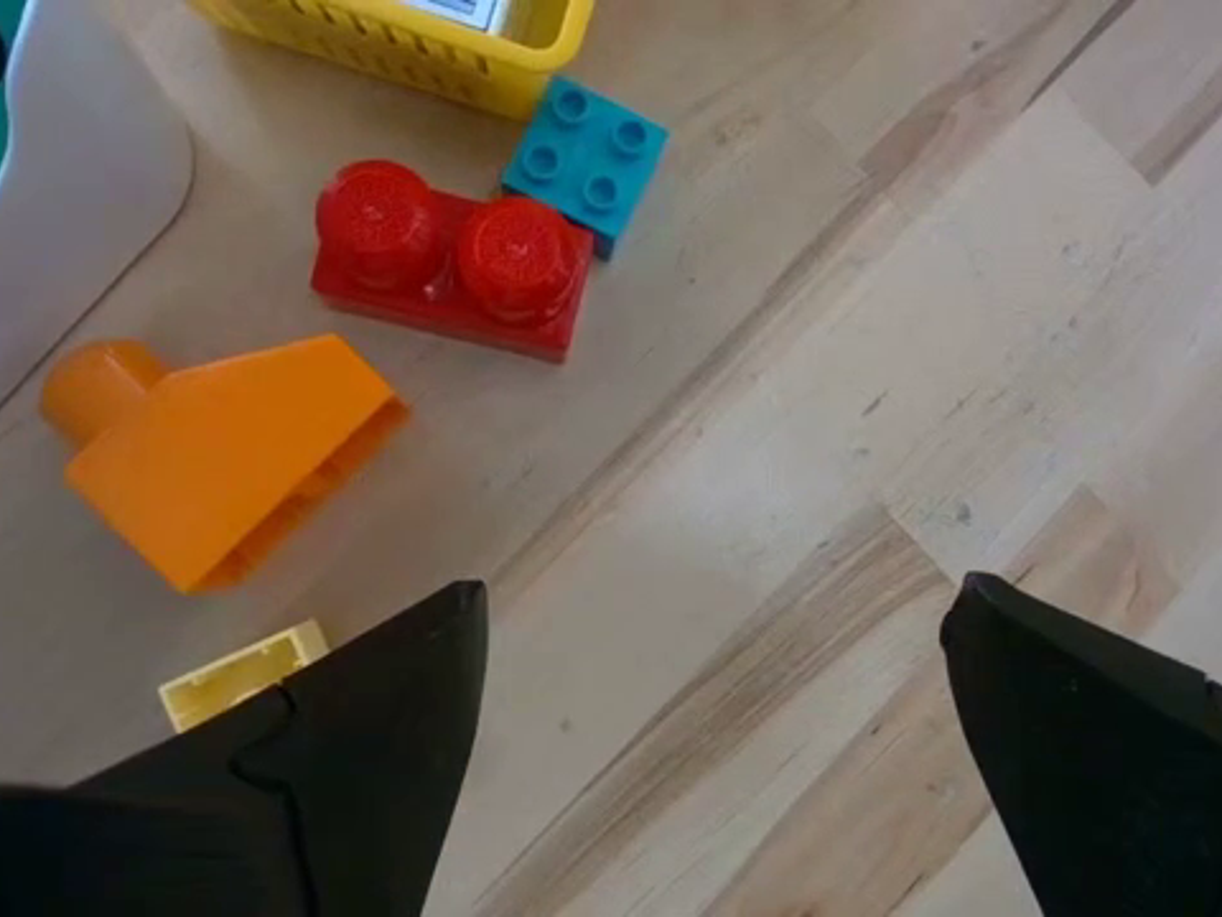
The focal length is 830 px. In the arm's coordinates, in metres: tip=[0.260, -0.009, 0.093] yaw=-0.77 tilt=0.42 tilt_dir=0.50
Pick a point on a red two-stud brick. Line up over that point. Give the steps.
Red two-stud brick: pixel (449, 266)
Going straight down, the gripper lands at: (628, 559)
Error right in the image ≈ -0.043 m
Error up in the image ≈ 0.069 m
Image right, in the arm's axes = (cos(yaw), sin(yaw)) = (cos(-0.77), sin(-0.77)) = (0.718, -0.696)
Image up, in the arm's axes = (-sin(yaw), cos(yaw)) = (0.696, 0.718)
Move = error right × image right + error up × image up = -0.043 × (0.718, -0.696) + 0.069 × (0.696, 0.718) = (0.017, 0.079) m
Goal = tip + move = (0.260, -0.009) + (0.017, 0.079) = (0.277, 0.070) m
Distance to move = √(0.017² + 0.079²) = 0.081 m
Lined up to begin with (within 0.02 m)? 0.081 ≥ 0.02, so no
